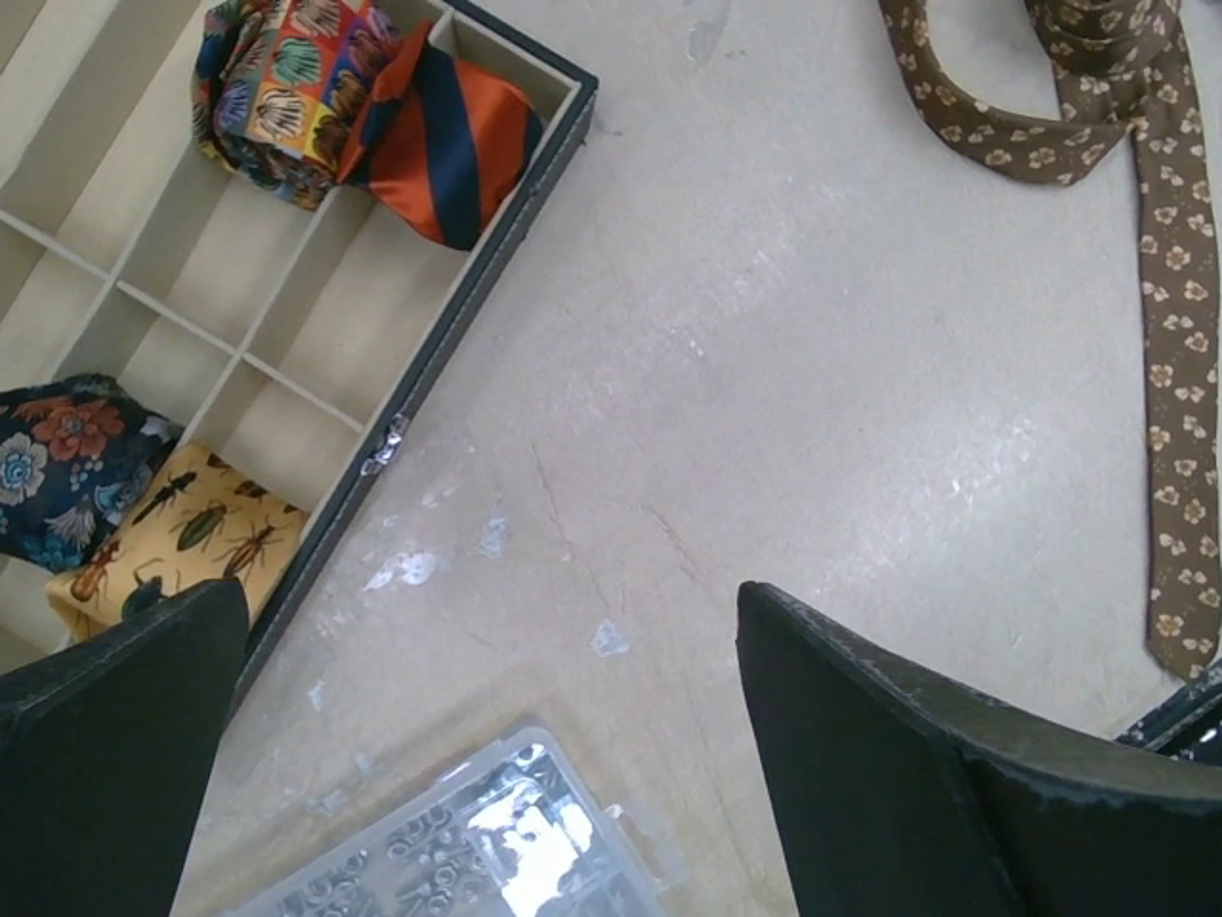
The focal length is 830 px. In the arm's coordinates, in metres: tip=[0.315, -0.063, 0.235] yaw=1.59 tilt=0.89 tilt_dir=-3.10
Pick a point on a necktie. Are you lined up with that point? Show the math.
Necktie: pixel (1116, 39)
Where the gripper would land if it went straight down: (517, 541)
Offset right in the image: about 0.260 m
Offset up in the image: about 0.223 m
Image right, in the arm's axes = (cos(yaw), sin(yaw)) = (cos(1.59), sin(1.59)) = (-0.019, 1.000)
Image up, in the arm's axes = (-sin(yaw), cos(yaw)) = (-1.000, -0.019)
Move = offset right * image right + offset up * image up = 0.260 * (-0.019, 1.000) + 0.223 * (-1.000, -0.019) = (-0.228, 0.256) m
Target = tip + move = (0.315, -0.063) + (-0.228, 0.256) = (0.087, 0.193) m
Distance to move = sqrt((-0.228)^2 + 0.256^2) = 0.343 m
Lined up (within 0.02 m)? 0.343 >= 0.02, so no
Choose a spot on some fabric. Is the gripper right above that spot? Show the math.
Fabric: pixel (42, 453)
Where the gripper would land if it went straight down: (517, 541)
Offset right in the image: about -0.167 m
Offset up in the image: about 0.032 m
Image right, in the arm's axes = (cos(yaw), sin(yaw)) = (cos(1.59), sin(1.59)) = (-0.019, 1.000)
Image up, in the arm's axes = (-sin(yaw), cos(yaw)) = (-1.000, -0.019)
Move = offset right * image right + offset up * image up = -0.167 * (-0.019, 1.000) + 0.032 * (-1.000, -0.019) = (-0.029, -0.168) m
Target = tip + move = (0.315, -0.063) + (-0.029, -0.168) = (0.286, -0.231) m
Distance to move = sqrt((-0.029)^2 + (-0.168)^2) = 0.170 m
Lined up (within 0.02 m)? 0.170 >= 0.02, so no
